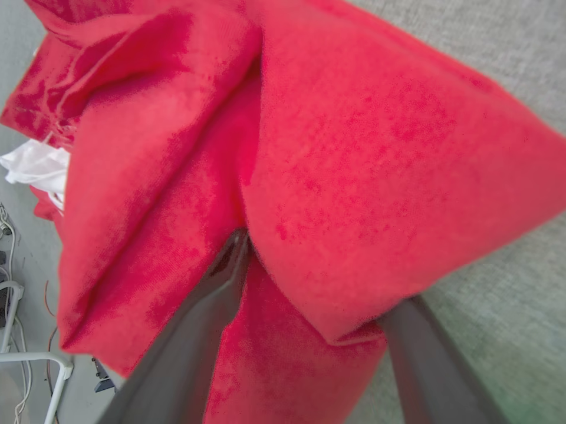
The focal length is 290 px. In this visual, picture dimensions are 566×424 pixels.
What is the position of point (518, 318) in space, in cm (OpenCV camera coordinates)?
(5.4, 2.5, 6.4)

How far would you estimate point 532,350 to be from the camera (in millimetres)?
62

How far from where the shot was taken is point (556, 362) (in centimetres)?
5.9

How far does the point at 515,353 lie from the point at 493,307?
1.1cm

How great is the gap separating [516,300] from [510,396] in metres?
0.023

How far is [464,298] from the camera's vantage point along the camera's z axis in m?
0.073

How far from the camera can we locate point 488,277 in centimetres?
6.9

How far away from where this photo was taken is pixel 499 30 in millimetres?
62

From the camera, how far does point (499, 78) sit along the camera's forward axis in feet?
0.209

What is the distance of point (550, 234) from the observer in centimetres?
6.1

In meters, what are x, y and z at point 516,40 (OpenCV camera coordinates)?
(0.051, -0.038, 0.060)

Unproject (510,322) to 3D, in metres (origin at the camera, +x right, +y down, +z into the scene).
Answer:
(0.053, 0.026, 0.065)

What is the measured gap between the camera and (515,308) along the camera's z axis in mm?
64

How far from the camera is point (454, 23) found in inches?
2.68
